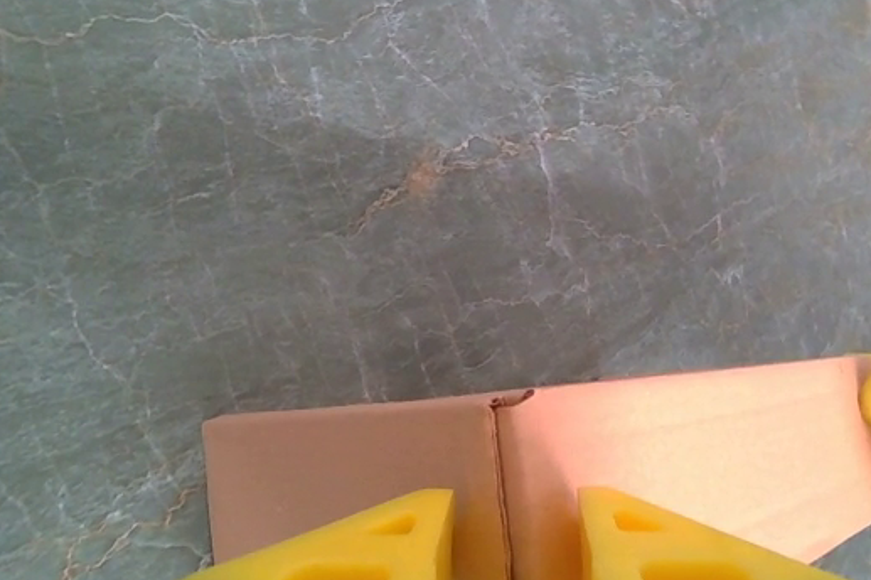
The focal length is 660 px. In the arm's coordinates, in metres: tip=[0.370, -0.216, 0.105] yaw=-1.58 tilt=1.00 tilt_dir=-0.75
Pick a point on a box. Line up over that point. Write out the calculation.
Box: at (713, 425)
Spot straight below the gripper: (510, 521)
Error right in the image ≈ 0.050 m
Error up in the image ≈ 0.012 m
Image right, in the arm's axes = (cos(yaw), sin(yaw)) = (cos(-1.58), sin(-1.58)) = (-0.009, -1.000)
Image up, in the arm's axes = (-sin(yaw), cos(yaw)) = (1.000, -0.009)
Move = error right · image right + error up · image up = 0.050 · (-0.009, -1.000) + 0.012 · (1.000, -0.009) = (0.012, -0.050) m
New position = tip + move = (0.370, -0.216) + (0.012, -0.050) = (0.382, -0.266) m
Length of the move = √(0.012² + (-0.050)²) = 0.051 m
Lined up before the move (within 0.02 m)? 0.051 ≥ 0.02, so no
